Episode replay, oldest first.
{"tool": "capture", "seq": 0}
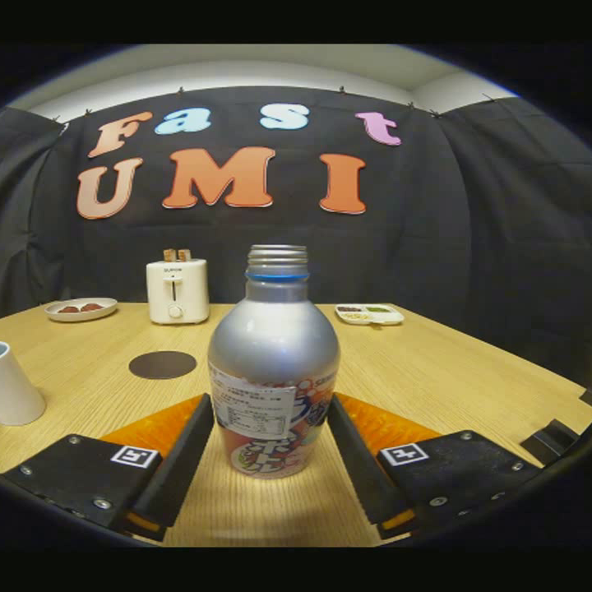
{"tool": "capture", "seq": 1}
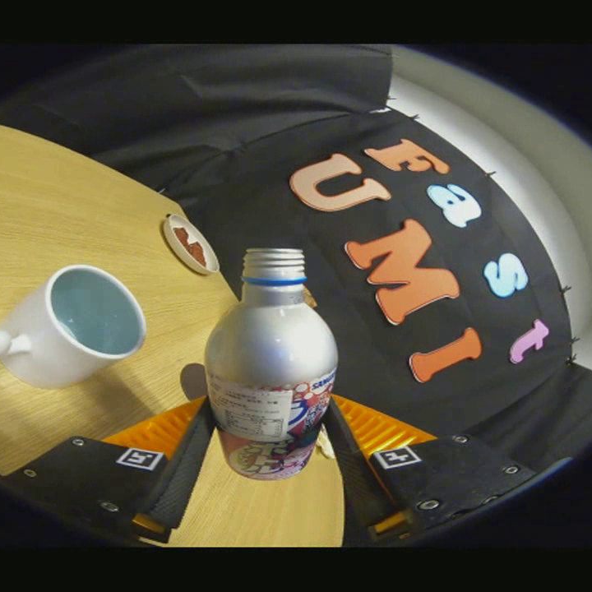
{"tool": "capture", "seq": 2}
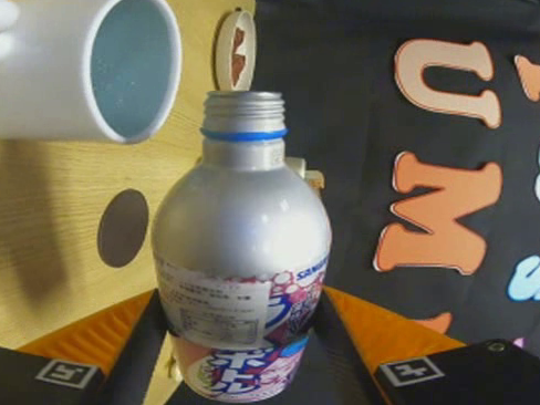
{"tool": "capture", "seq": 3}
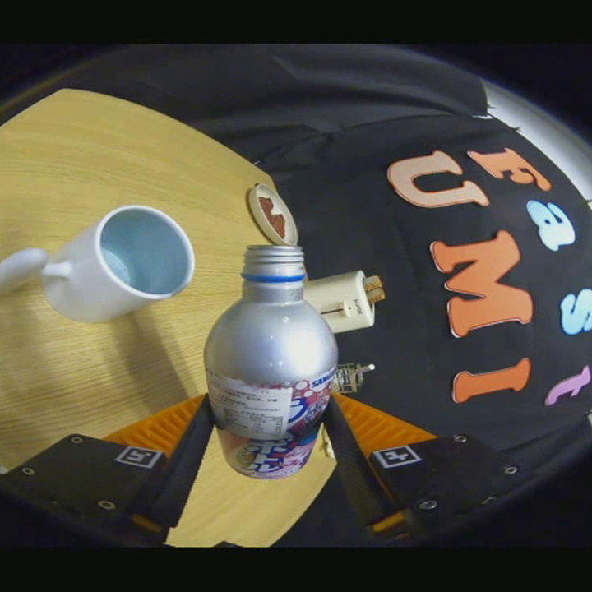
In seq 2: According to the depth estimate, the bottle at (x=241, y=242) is 106 millimetres from the camera.
